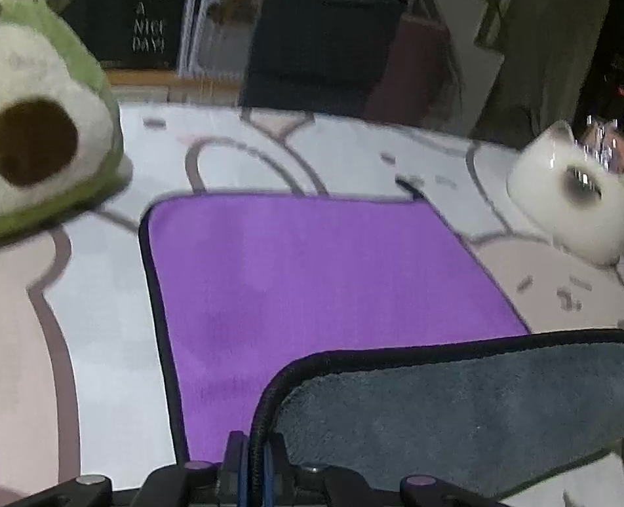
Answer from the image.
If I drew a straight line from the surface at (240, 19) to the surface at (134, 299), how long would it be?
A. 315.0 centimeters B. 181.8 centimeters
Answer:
B. 181.8 centimeters
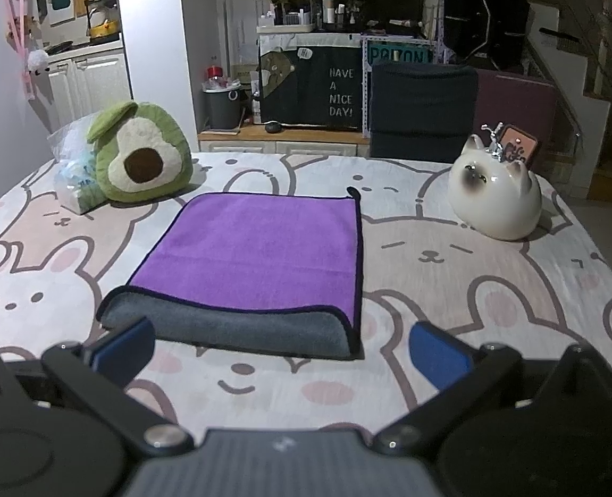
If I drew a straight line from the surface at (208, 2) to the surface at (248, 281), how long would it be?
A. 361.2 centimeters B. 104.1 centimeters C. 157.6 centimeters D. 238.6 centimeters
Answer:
D. 238.6 centimeters
